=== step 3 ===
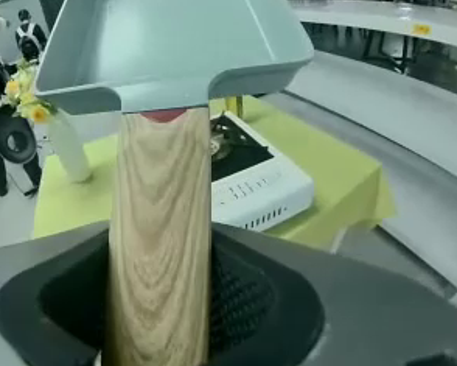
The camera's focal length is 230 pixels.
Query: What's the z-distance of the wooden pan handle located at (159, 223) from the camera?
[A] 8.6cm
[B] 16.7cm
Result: [A]
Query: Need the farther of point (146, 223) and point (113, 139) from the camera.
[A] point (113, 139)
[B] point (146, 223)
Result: [A]
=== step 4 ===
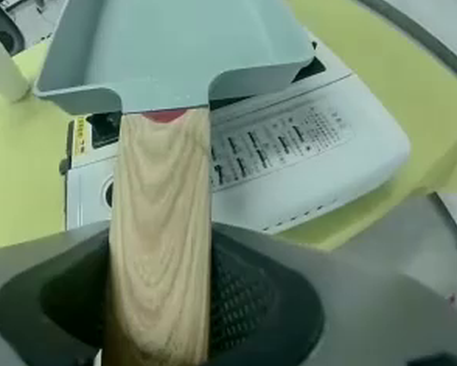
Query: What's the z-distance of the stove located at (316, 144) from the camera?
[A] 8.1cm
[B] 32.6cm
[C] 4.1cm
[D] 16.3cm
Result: [D]
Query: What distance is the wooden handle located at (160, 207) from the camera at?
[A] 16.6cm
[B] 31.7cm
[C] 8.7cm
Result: [C]
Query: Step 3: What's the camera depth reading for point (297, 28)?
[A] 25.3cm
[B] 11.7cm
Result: [B]
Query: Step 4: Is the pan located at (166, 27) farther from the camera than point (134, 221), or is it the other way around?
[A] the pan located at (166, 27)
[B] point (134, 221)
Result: [A]
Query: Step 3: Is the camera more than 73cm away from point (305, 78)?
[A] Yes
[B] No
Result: [A]
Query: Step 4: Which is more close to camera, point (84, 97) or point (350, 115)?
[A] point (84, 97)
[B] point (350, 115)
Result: [A]
